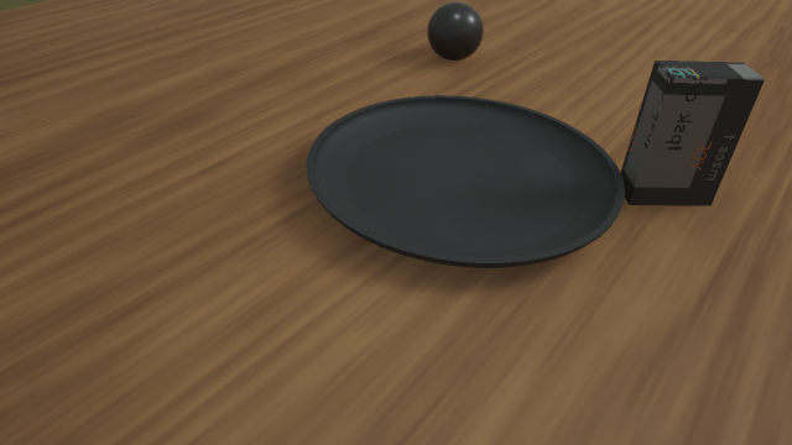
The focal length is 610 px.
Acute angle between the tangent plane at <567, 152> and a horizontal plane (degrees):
21°
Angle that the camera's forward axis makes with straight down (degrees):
53°
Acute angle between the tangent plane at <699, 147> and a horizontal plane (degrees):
90°
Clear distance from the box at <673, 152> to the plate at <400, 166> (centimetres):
0.4 cm
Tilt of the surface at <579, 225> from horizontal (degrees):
19°
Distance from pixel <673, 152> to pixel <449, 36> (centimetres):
20.2 cm
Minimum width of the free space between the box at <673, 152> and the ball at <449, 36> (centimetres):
17.3 cm
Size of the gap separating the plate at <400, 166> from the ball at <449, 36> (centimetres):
7.9 cm
